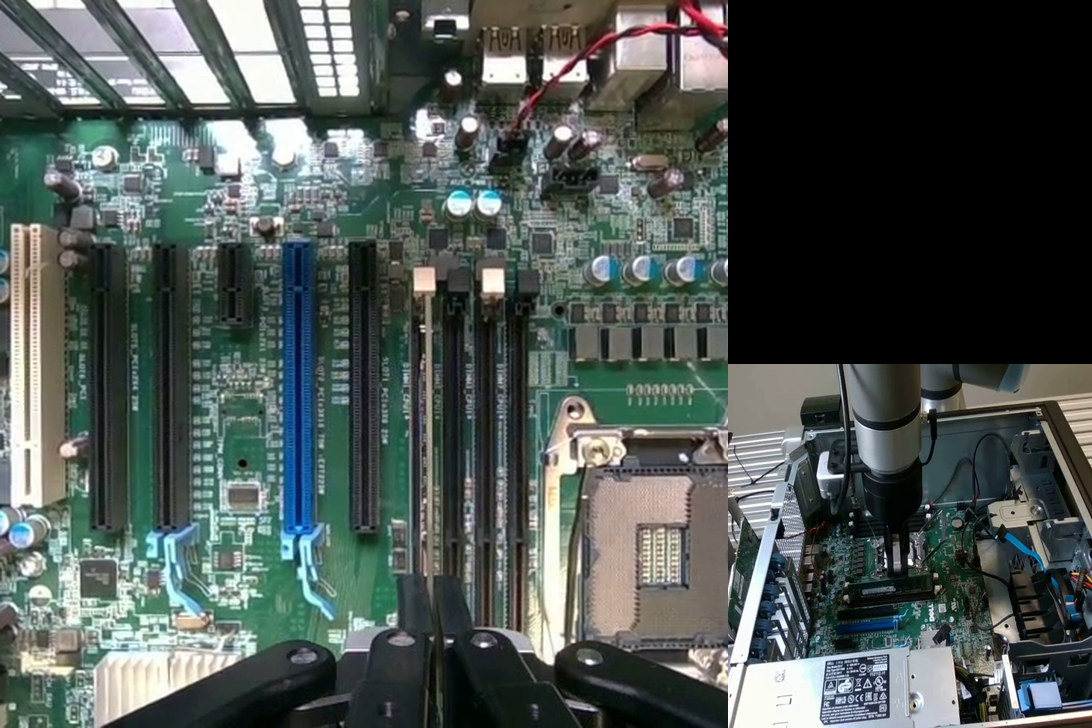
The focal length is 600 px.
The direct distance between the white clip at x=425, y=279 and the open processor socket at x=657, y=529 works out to 4.3 in.
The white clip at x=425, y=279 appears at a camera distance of 6.8 in.
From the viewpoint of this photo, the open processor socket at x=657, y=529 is 7.4 in away.
